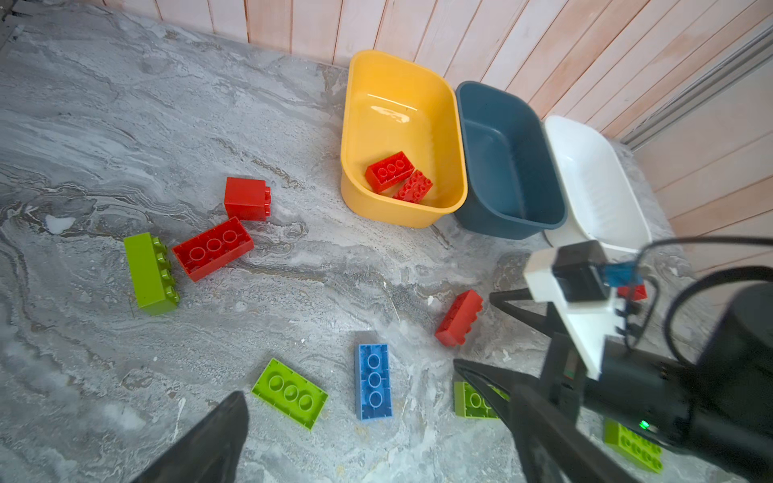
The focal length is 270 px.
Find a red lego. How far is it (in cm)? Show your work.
Pixel: (213, 248)
Endpoints: (204, 232), (224, 265)
Apparent span = √((224 − 204)² + (265 − 232)²) = 39 px
Actual span ≈ 3.8 cm
Distance = focal length × actual span / apparent span = 270 × 3.8 / 39 = 26.3 cm
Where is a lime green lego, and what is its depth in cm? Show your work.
Pixel: (157, 294)
Endpoints: (142, 234), (161, 313)
Apparent span = √((161 − 142)² + (313 − 234)²) = 81 px
Actual span ≈ 6.9 cm
Distance = focal length × actual span / apparent span = 270 × 6.9 / 81 = 23.0 cm
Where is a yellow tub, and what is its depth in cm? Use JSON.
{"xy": [401, 114], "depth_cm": 45.0}
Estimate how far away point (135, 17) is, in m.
0.371
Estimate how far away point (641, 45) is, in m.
0.501
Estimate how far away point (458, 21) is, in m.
0.443
